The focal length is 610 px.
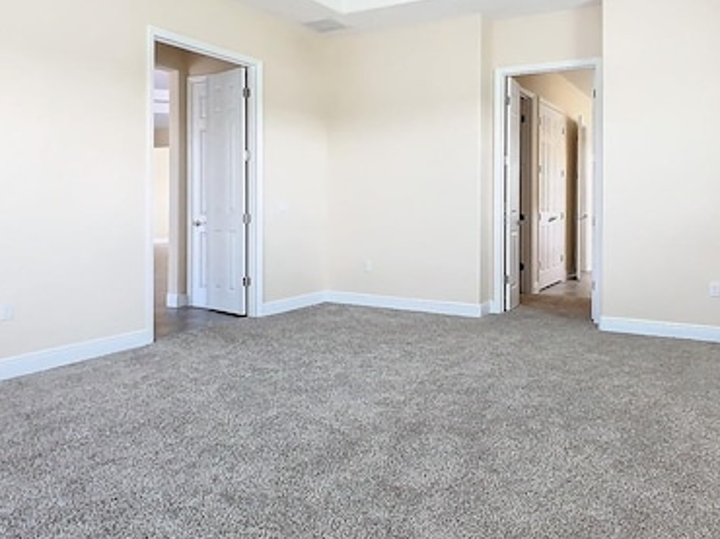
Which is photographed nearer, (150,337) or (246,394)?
(246,394)

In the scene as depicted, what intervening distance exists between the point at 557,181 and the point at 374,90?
10.7 ft

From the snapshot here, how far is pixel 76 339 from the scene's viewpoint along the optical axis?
4.16m

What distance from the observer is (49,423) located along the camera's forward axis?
120 inches

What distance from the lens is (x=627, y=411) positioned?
125 inches

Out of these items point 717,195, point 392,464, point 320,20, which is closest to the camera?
point 392,464

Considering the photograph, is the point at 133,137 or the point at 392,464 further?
the point at 133,137

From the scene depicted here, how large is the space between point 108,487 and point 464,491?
52.1 inches

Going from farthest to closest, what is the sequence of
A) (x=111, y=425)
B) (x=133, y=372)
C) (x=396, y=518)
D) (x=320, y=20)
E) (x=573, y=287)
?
(x=573, y=287) → (x=320, y=20) → (x=133, y=372) → (x=111, y=425) → (x=396, y=518)

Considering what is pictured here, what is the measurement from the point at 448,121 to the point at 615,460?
12.5 feet

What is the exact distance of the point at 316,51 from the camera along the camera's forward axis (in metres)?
6.16

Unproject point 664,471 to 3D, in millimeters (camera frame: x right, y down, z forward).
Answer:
(1195, 783, 2474)

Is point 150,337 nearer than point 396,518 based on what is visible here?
No

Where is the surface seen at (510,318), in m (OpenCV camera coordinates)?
(1.38, 0.43, 5.64)

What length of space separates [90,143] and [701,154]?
14.8ft

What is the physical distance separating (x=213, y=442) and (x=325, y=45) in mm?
4655

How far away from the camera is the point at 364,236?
246 inches

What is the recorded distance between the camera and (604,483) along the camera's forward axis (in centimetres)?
238

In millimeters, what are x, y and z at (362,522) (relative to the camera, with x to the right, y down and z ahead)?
(10, 828, 2113)

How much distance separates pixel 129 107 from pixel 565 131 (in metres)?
6.13

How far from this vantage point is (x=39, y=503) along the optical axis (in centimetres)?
226

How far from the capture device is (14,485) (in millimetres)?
2391

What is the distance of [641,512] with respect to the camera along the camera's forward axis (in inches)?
85.2
